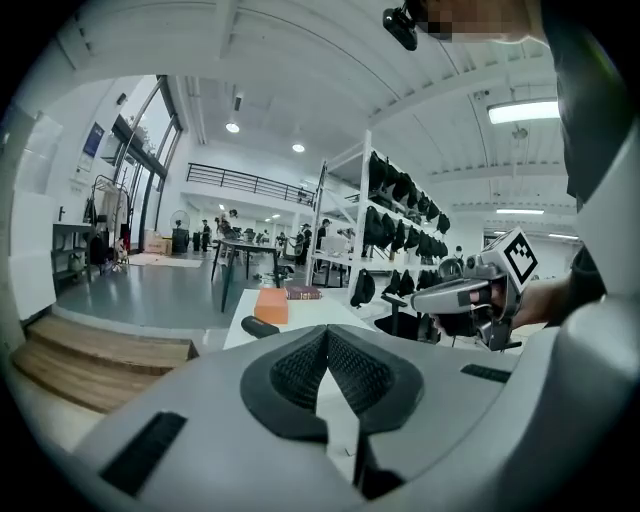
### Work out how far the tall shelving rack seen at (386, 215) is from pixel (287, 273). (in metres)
~2.606 metres

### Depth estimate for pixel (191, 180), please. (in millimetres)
~4500 millimetres

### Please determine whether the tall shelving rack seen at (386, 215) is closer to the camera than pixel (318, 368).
no

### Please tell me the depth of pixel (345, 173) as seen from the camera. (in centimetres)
~138.8 centimetres

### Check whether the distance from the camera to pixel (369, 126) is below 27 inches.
no

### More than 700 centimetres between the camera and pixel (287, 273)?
no

